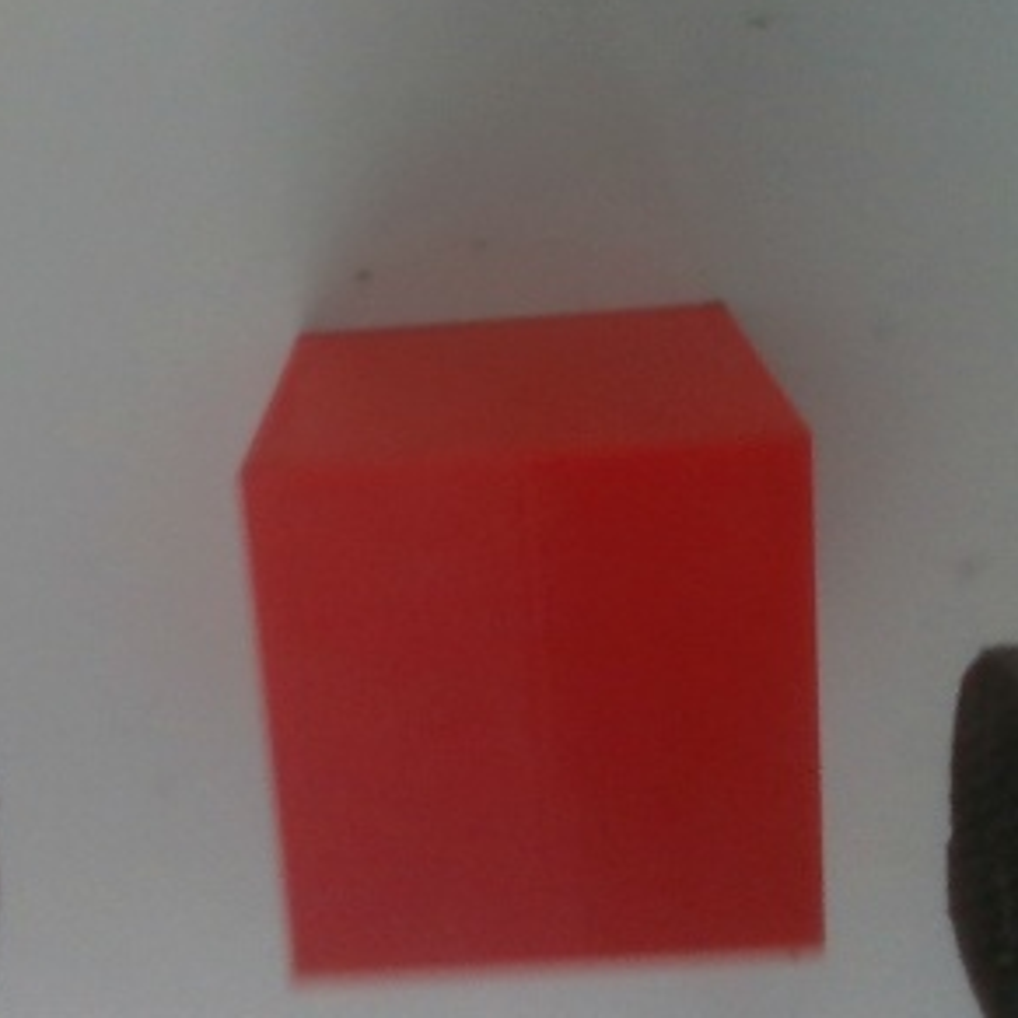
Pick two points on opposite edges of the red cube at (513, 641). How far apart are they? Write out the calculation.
True size: about 4.9 cm
Opposite edges: (261, 655), (813, 625)
Apparent size = sqrt((813 - 261)^2 + (655 - 625)^2) = 553 px
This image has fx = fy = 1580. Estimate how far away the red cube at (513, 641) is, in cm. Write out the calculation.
Depth = focal length * true size / apparent size = 1580 * 4.9 / 553 = 14.0 cm
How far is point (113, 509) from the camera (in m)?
0.184
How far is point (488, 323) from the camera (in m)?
0.178
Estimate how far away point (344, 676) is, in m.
0.141
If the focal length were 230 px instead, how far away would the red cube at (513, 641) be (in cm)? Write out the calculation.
Depth = focal length * true size / apparent size = 230 * 4.9 / 553 = 2.0 cm
